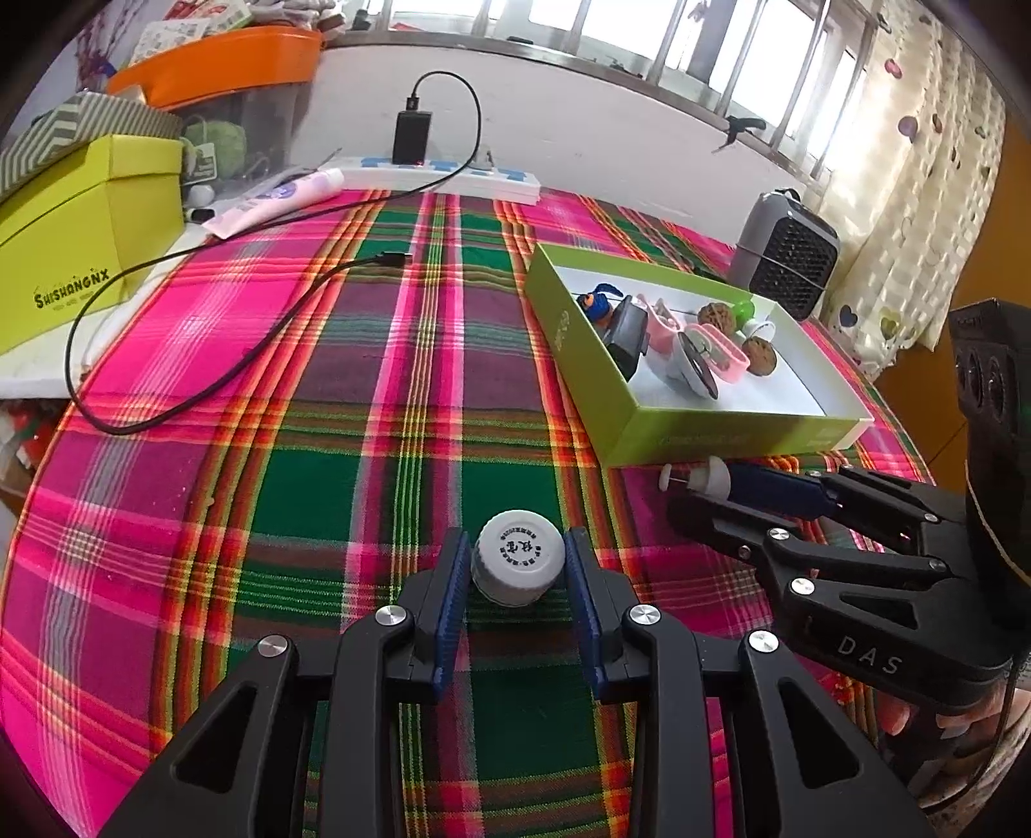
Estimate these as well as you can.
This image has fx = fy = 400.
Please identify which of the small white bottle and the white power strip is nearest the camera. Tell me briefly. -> The small white bottle sits closer.
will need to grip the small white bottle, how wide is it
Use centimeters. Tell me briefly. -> 2.6 cm, roughly.
